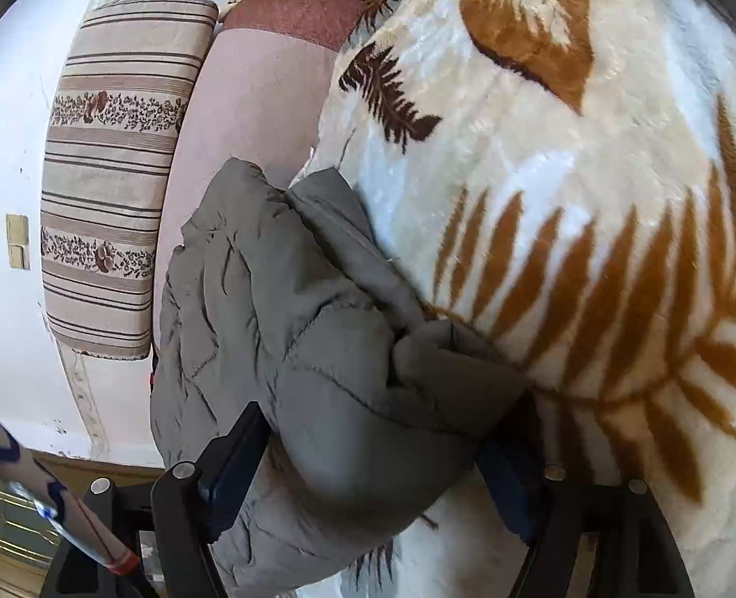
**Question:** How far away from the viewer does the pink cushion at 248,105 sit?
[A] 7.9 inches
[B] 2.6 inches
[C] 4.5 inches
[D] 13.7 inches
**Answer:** D

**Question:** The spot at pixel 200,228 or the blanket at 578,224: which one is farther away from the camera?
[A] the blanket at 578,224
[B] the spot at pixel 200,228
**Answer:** B

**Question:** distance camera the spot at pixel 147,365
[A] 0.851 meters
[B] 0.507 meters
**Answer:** A

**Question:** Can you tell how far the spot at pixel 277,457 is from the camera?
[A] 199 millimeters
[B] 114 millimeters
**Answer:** B

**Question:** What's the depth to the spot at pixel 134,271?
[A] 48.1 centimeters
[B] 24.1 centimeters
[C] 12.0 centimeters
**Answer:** A

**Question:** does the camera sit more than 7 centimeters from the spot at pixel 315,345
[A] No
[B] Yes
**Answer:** B

